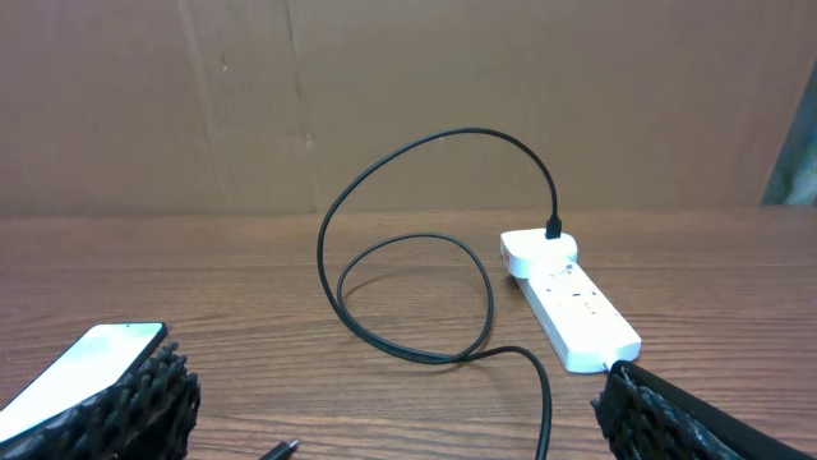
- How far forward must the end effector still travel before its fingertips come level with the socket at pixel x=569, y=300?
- Around 24.2 centimetres.
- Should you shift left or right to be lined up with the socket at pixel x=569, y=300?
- Right.
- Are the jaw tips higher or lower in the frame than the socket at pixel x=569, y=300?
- Lower.
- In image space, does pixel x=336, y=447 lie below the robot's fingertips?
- Yes.
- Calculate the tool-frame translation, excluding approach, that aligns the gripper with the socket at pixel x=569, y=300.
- Right: 14.7 centimetres, down: 14.3 centimetres.
